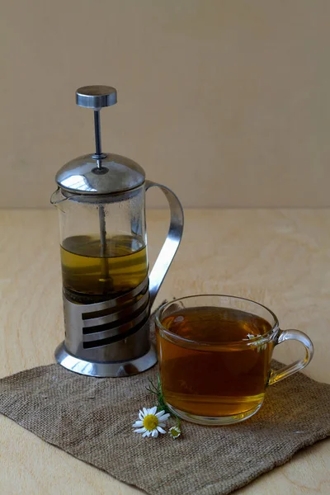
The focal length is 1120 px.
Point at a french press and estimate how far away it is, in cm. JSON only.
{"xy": [108, 256], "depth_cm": 81.2}
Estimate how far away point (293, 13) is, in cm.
113.9
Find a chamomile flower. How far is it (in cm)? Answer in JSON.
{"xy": [151, 422], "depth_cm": 75.7}
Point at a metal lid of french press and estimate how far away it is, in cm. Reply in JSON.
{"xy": [99, 162], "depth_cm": 79.7}
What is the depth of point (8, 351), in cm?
85.8
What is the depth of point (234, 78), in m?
1.164
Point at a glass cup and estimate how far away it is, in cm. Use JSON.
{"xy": [219, 356], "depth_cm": 74.1}
